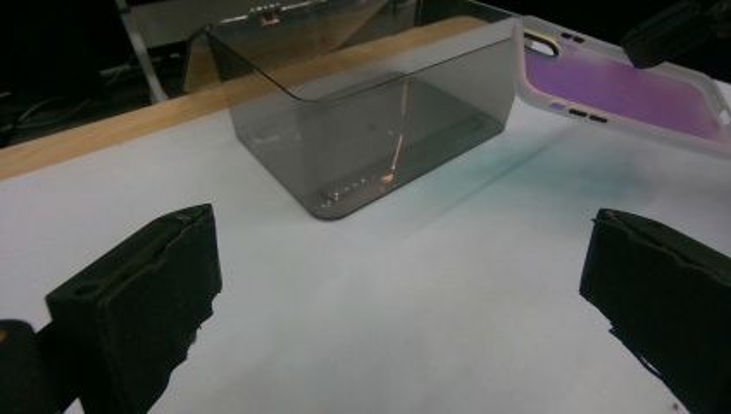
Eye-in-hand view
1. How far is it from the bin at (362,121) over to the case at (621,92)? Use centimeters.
16.3 centimeters
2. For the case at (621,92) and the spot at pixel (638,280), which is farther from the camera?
The case at (621,92)
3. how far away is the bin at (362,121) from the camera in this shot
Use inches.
9.3 inches
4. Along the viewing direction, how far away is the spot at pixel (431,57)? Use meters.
0.420 meters
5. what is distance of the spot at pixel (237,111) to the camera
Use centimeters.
31.7 centimeters
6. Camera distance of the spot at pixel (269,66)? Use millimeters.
368 millimeters
